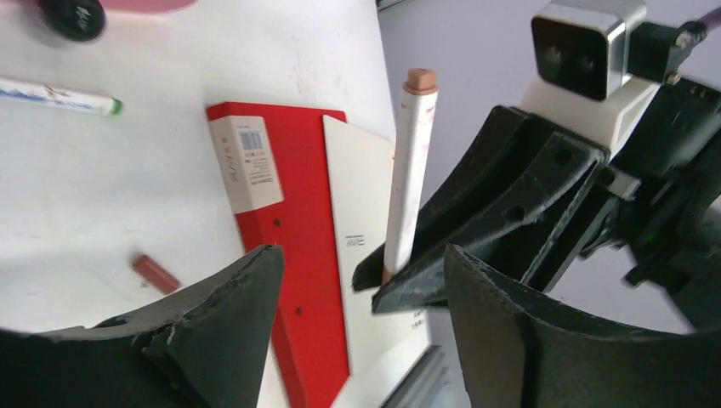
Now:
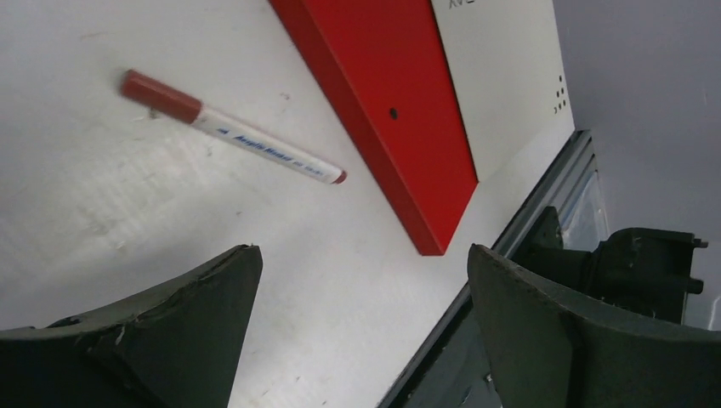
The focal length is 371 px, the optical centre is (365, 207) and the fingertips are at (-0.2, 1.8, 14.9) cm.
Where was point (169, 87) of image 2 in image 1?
[163, 269]
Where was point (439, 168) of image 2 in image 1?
[322, 358]
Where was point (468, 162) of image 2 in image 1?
[344, 357]
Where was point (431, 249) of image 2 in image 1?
out of view
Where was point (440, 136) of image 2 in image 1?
[327, 333]
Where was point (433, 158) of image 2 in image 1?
[319, 349]
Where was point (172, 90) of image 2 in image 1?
[164, 272]
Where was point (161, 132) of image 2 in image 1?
[145, 297]
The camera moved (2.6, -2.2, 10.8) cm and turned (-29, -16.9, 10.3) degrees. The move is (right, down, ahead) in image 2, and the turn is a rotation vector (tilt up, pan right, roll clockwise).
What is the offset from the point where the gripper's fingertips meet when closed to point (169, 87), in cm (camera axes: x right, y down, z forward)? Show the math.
Same point in image 1: (163, 269)
Lens distortion: small
With the camera's turn undone = (163, 269) rotated by (29, 16.9, -10.3) degrees = (283, 103)
Shift in x = 283 - 169 = 114 px
Pixels from centre = 283 - 365 = -82 px
Depth = (focal length * move right - pixels from centre * move ahead) / shift = (371 * 2.6 - (-82) * 10.8) / 114 = (964.6 - (-885.6)) / 114 = 1850.2 / 114 = 16.2 cm
Right of the camera ~ -8.7 cm
Down from the camera ~ -5.3 cm
Offset = (right, down, depth) - fingertips = (-8.7, -5.3, 16.2) - (-0.2, 1.8, 14.9) = (-8.5, -7.1, 1.3) cm
Would closing now pinch that exact spot? no
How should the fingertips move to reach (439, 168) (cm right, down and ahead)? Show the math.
Same point in image 1: (322, 358)
Lens distortion: small, but the parallax is too slight for a reliable depth
Depth ~ 28.6 cm
Right of the camera = (x - centre x) * depth / focal length = (439 - 365) * 28.6 / 371 = 5.7 cm
Down from the camera = (y - centre y) * depth / focal length = (168 - 207) * 28.6 / 371 = -3.0 cm
Offset = (right, down, depth) - fingertips = (5.7, -3.0, 28.6) - (-0.2, 1.8, 14.9) = (5.9, -4.8, 13.7) cm
Would closing now pinch that exact spot? no
